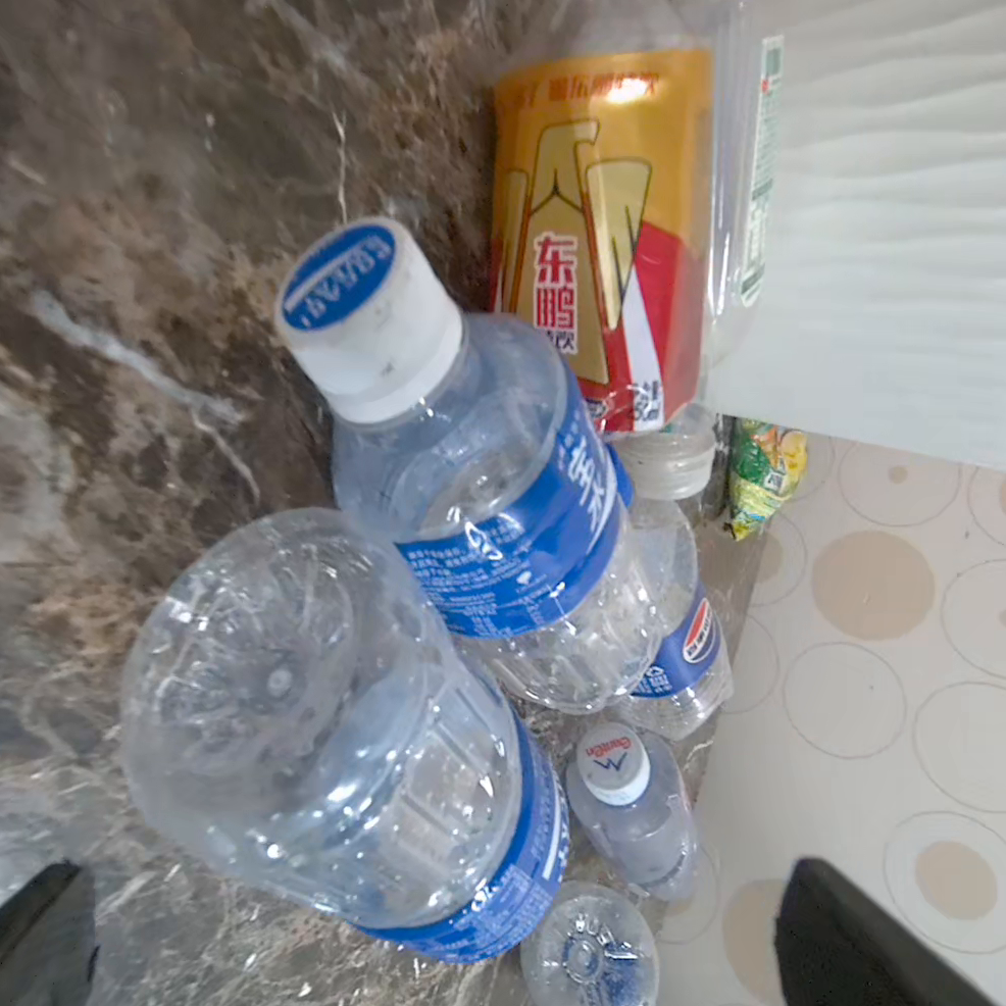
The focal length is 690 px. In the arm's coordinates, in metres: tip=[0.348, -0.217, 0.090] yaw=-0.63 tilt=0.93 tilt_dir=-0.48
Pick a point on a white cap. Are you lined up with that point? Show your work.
White cap: at (367, 314)
Spot straight below the gripper: (293, 816)
Gap right in the picture ≈ 0.033 m
Gap up in the picture ≈ 0.069 m
Picture right, in the arm's axes = (cos(yaw), sin(yaw)) = (cos(-0.63), sin(-0.63)) = (0.808, -0.589)
Picture up, in the arm's axes = (-sin(yaw), cos(yaw)) = (0.589, 0.808)
Move = gap right · picture right + gap up · picture up = 0.033 · (0.808, -0.589) + 0.069 · (0.589, 0.808) = (0.067, 0.036) m
Target = tip + move = (0.348, -0.217) + (0.067, 0.036) = (0.415, -0.181) m
Distance to move = √(0.067² + 0.036²) = 0.076 m
Lined up (within 0.02 m)? 0.076 ≥ 0.02, so no
